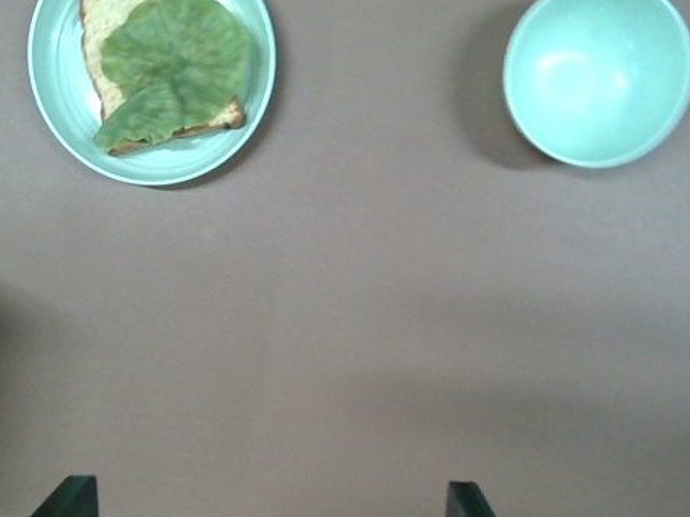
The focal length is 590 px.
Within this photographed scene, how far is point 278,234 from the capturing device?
0.506 m

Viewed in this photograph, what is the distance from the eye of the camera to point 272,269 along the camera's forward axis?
1.669 feet

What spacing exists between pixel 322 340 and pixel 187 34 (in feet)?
0.894

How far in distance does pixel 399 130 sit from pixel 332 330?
0.178 meters

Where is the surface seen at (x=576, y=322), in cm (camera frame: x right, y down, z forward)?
(19.8, 5.6, 51.7)

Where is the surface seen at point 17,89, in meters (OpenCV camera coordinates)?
(-0.278, -0.144, 0.492)

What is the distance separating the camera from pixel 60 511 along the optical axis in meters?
0.125

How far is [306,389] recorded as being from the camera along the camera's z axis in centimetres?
51.7

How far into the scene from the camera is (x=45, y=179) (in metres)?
0.499

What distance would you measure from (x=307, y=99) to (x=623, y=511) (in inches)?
18.02

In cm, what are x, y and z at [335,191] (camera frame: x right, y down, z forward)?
(-0.9, -5.6, 50.5)

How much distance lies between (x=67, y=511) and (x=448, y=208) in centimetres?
42.1

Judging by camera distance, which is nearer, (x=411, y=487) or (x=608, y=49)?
(x=608, y=49)

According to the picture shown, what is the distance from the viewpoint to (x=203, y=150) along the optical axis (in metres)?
0.494

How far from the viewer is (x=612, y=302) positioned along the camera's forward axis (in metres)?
0.516

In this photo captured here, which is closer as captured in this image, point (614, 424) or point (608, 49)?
point (608, 49)

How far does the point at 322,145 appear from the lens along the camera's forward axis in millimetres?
502

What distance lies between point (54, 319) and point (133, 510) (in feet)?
0.625

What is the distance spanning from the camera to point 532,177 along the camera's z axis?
1.664ft

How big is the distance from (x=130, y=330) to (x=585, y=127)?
41.7cm
